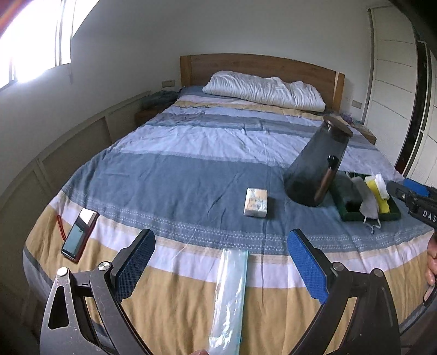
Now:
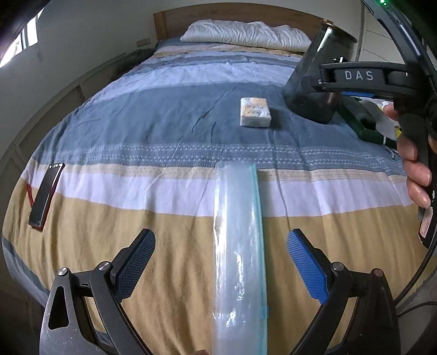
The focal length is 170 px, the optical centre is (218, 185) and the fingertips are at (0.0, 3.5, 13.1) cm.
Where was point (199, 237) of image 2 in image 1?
[206, 294]
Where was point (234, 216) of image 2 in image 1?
[228, 284]
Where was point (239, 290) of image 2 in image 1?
[225, 326]
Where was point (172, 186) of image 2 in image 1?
[191, 259]
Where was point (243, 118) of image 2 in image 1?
[246, 210]
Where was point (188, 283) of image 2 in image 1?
[196, 320]
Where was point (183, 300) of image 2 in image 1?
[192, 328]
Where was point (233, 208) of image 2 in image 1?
[228, 280]
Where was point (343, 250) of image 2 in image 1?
[298, 312]
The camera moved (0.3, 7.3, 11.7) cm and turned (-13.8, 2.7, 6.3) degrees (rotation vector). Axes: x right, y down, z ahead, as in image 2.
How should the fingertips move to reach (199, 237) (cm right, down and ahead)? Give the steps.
Match in image 1: (206, 294)
Lens distortion: too large to triangulate
Depth by eye ~ 17.7 cm
Right of the camera ~ -2.1 cm
Down from the camera ~ 5.6 cm
From the fingertips = (right, down, depth) - fingertips = (-2.1, 5.6, 17.7) - (0.0, 3.5, 13.1) = (-2.1, 2.1, 4.6) cm
Would closing now pinch that exact spot? no
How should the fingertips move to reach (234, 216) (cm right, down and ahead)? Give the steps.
Match in image 1: (228, 284)
Lens distortion: too large to triangulate
Depth by eye ~ 17.8 cm
Right of the camera = (x - centre x) * depth / focal length = (234 - 218) * 17.8 / 170 = 1.7 cm
Down from the camera = (y - centre y) * depth / focal length = (216 - 185) * 17.8 / 170 = 3.2 cm
From the fingertips = (right, down, depth) - fingertips = (1.7, 3.2, 17.8) - (0.0, 3.5, 13.1) = (1.7, -0.3, 4.7) cm
Would closing now pinch that exact spot? no
